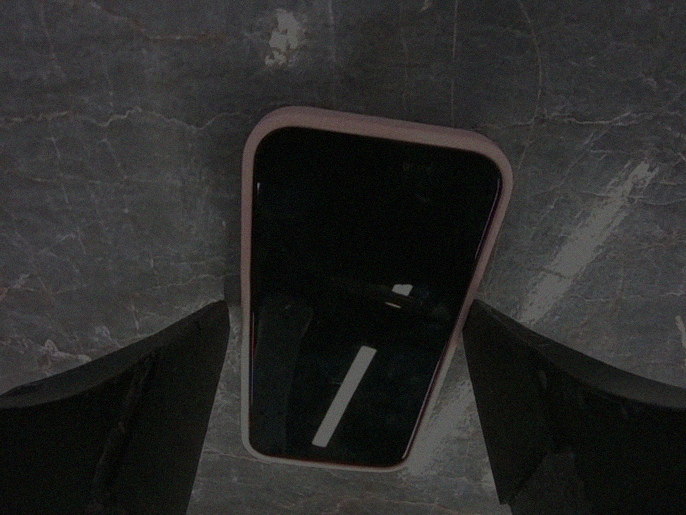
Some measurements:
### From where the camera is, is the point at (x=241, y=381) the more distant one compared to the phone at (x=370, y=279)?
yes

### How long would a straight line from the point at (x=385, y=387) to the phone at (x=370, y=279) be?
I get 2.0 inches.

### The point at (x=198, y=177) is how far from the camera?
Depth: 5.1 inches.

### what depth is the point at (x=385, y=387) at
Estimated at 6.3 inches.

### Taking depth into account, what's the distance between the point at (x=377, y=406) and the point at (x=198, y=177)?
That's roughly 4.2 inches.

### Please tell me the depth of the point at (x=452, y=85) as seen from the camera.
It's about 4.5 inches away.

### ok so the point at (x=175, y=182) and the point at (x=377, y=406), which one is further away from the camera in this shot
The point at (x=377, y=406), I'd say.

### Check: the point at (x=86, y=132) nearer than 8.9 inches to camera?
yes

